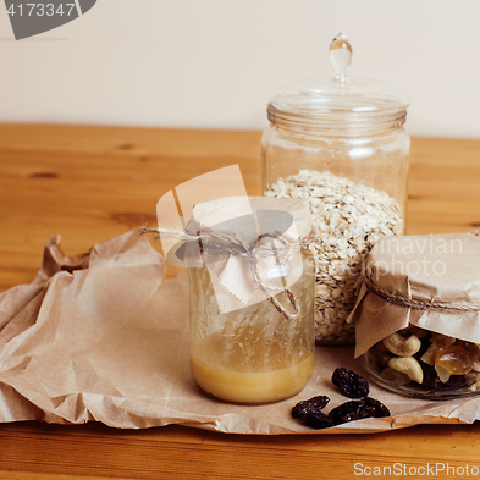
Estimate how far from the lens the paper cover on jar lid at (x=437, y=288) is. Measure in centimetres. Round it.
About 66 centimetres.
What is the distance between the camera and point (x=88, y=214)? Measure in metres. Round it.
About 1.01 metres.
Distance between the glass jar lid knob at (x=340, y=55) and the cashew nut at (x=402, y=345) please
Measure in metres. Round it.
About 0.24 metres.
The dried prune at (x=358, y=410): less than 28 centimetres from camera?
No.
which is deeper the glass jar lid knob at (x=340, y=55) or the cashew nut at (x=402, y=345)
The glass jar lid knob.
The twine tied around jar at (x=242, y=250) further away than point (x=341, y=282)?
No.
